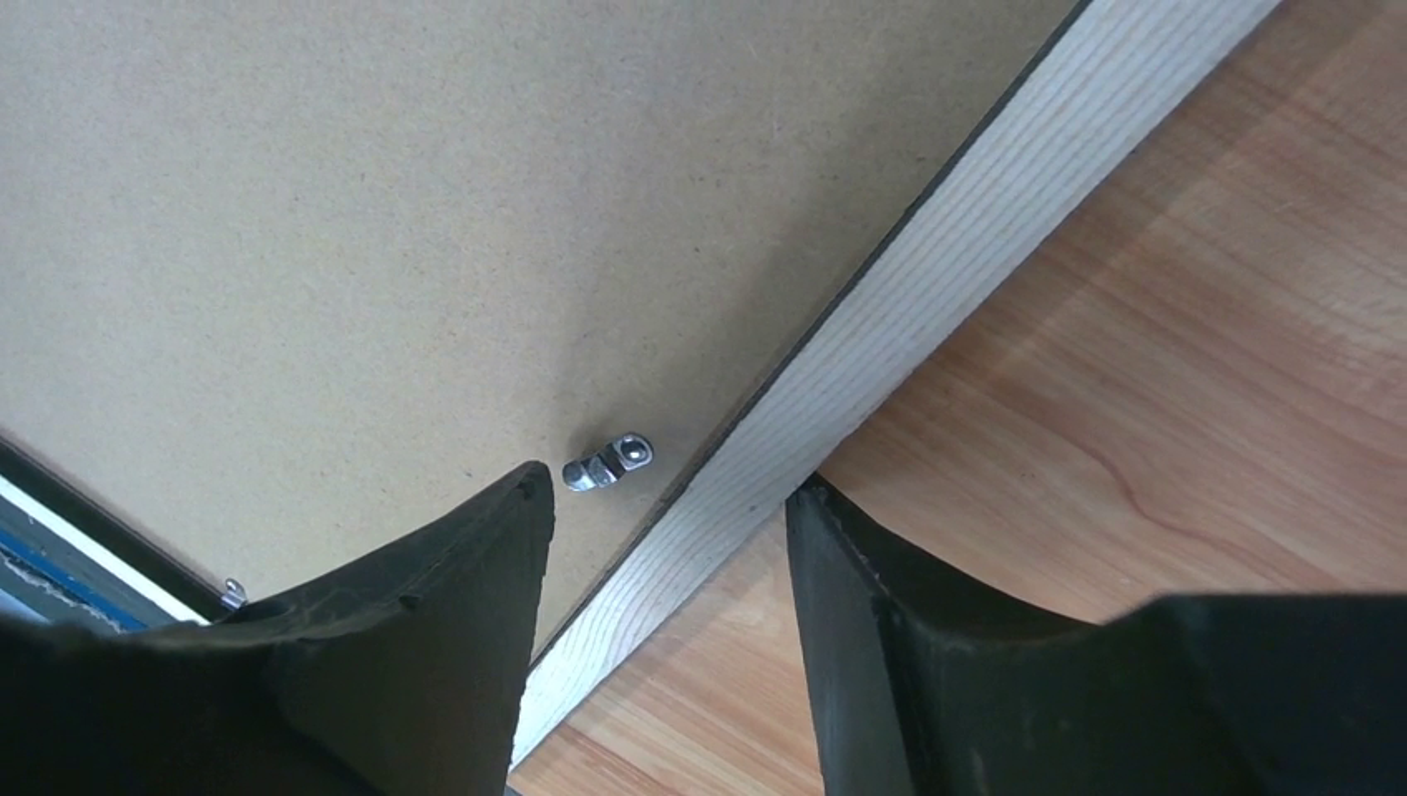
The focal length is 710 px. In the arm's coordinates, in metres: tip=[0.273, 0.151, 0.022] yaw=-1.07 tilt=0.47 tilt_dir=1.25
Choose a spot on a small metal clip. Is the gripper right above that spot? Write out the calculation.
Small metal clip: pixel (588, 473)
Where the gripper would land: (680, 460)
Offset right in the image ≈ -0.022 m
Offset up in the image ≈ -0.006 m
Image right, in the arm's axes = (cos(yaw), sin(yaw)) = (cos(-1.07), sin(-1.07)) = (0.480, -0.877)
Image up, in the arm's axes = (-sin(yaw), cos(yaw)) = (0.877, 0.480)
Move = offset right × image right + offset up × image up = -0.022 × (0.480, -0.877) + (-0.006) × (0.877, 0.480) = (-0.016, 0.016) m
Goal = tip + move = (0.273, 0.151) + (-0.016, 0.016) = (0.257, 0.167) m
Length of the move = √((-0.016)² + 0.016²) = 0.023 m
Lined up (within 0.02 m)? 0.023 ≥ 0.02, so no
